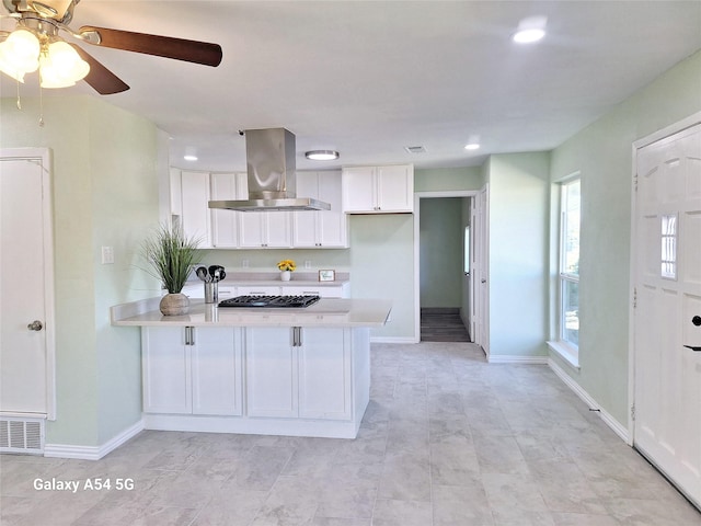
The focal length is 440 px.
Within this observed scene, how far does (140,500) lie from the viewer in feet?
7.95

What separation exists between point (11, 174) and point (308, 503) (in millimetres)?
2794

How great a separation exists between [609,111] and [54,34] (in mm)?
3466

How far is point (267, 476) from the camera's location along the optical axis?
105 inches

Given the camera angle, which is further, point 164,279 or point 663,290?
point 164,279

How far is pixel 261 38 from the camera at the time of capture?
2.07 meters

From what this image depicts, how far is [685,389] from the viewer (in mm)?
2396

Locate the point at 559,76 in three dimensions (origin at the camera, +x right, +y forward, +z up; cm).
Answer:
(122, 256, 109)

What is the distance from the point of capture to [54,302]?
2895 millimetres

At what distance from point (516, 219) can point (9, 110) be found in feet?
15.2

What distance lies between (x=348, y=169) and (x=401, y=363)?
2486mm

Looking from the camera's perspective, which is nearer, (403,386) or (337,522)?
(337,522)

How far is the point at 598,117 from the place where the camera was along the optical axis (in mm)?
3473

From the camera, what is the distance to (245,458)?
289 cm

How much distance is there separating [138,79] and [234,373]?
6.74 feet

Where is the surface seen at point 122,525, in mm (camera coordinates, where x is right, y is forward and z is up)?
(-1149, 2203, -1320)

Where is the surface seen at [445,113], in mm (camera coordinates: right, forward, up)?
(709, 3277, 1119)

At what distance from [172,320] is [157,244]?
766mm

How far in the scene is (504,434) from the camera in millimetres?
3189

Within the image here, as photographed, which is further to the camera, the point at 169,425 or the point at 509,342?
the point at 509,342

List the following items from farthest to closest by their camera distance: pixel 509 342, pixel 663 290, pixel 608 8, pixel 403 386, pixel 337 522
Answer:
pixel 509 342
pixel 403 386
pixel 663 290
pixel 337 522
pixel 608 8

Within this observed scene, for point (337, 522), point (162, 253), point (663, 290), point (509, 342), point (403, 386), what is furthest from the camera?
point (509, 342)

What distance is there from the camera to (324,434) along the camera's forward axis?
126 inches
